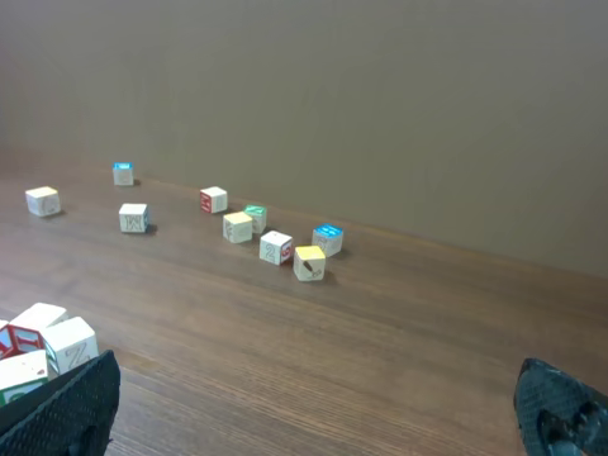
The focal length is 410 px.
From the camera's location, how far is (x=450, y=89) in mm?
528

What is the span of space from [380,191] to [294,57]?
0.230 meters

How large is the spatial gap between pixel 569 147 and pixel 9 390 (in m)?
0.616

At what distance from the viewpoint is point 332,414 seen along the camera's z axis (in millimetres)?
313

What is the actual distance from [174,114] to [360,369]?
524mm

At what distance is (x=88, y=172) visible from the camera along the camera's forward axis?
2.448ft

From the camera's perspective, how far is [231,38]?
60.3 centimetres

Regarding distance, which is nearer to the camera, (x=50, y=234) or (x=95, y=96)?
(x=50, y=234)

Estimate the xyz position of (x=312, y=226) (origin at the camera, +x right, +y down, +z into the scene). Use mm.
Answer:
(13, -3, 628)

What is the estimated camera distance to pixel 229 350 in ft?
1.205

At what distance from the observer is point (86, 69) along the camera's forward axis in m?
0.709

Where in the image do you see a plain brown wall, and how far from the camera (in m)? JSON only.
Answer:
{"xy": [422, 103], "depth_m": 0.547}

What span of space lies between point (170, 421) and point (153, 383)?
41 mm

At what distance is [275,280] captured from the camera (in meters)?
0.477

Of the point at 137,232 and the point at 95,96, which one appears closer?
the point at 137,232

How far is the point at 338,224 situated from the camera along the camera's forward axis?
2.094 feet

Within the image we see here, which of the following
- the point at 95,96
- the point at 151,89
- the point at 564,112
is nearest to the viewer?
the point at 564,112

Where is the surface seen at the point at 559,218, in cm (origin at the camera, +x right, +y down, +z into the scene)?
(34.7, -1.3, 54.2)
